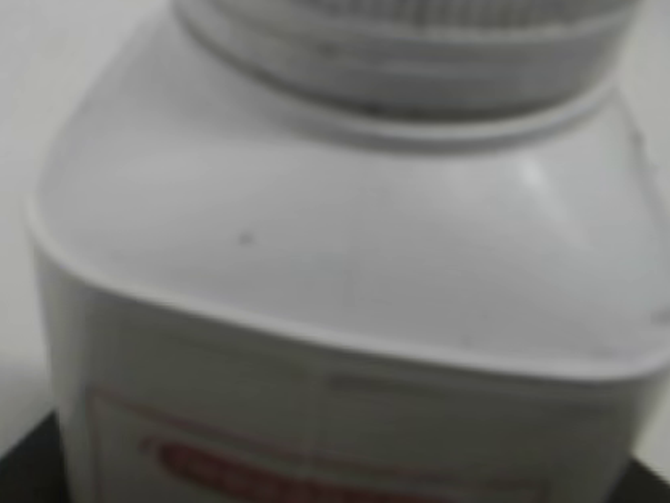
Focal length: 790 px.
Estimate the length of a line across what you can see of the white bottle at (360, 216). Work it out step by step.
Actual span ≈ 17.8 cm
Edge pixels: (32, 216), (664, 216)
Apparent span = 664 - 32 = 632 px
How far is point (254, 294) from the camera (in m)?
0.19
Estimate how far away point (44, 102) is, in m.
0.24
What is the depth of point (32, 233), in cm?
19.8
